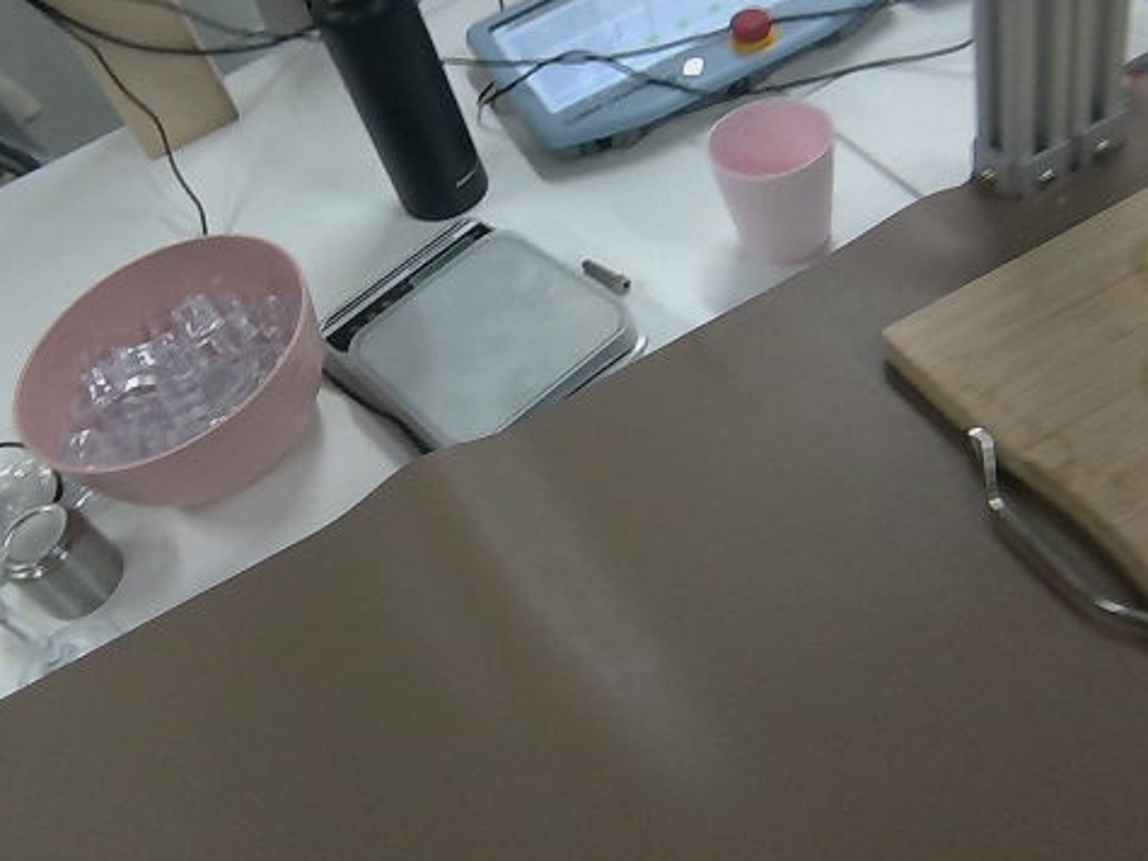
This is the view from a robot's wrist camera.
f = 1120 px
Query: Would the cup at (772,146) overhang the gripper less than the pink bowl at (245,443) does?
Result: Yes
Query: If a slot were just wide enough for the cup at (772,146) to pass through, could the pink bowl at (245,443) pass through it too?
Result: No
